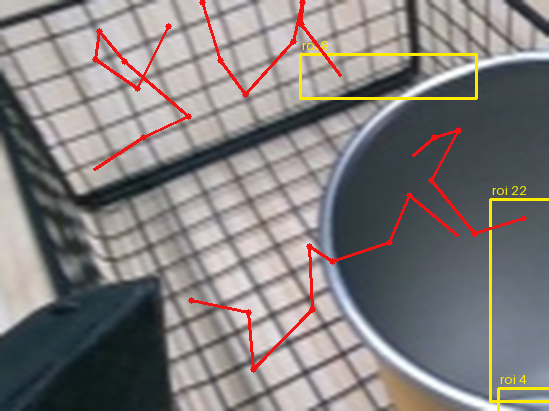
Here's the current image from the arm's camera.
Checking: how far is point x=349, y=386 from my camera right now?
About 245 mm.
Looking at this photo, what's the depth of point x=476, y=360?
About 209 mm.
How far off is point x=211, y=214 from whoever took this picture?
About 310 mm.
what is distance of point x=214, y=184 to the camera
About 320 mm.
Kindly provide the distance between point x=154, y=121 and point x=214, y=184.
About 49 mm.
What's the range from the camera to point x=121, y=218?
About 317 mm.
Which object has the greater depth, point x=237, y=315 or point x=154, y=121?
Point x=154, y=121.
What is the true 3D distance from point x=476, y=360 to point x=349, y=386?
About 49 mm.
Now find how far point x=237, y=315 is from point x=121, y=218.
About 68 mm.
